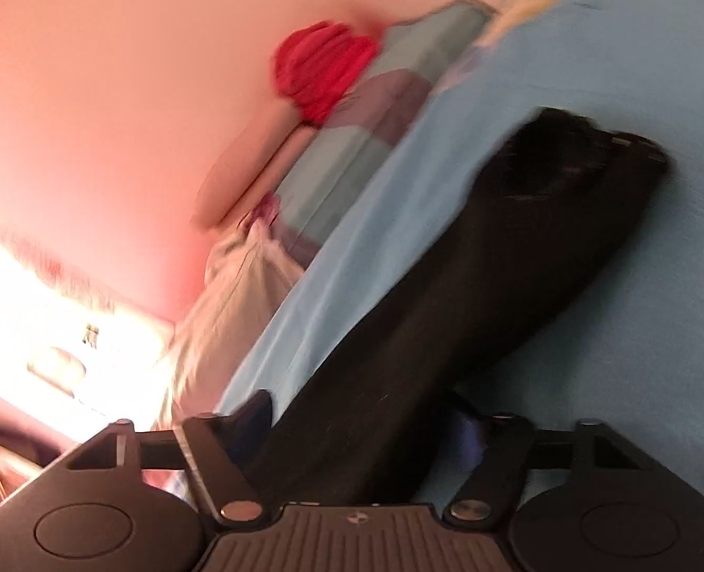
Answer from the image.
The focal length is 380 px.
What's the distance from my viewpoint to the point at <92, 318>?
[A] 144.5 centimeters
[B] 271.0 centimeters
A
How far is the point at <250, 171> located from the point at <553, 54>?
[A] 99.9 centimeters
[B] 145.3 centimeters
A
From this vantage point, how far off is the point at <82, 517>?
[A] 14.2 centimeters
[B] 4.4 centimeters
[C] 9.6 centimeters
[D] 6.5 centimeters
B
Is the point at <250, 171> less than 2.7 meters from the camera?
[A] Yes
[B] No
A
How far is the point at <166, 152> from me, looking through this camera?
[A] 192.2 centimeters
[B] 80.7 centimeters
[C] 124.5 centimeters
C
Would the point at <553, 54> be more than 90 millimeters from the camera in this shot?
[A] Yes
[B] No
A
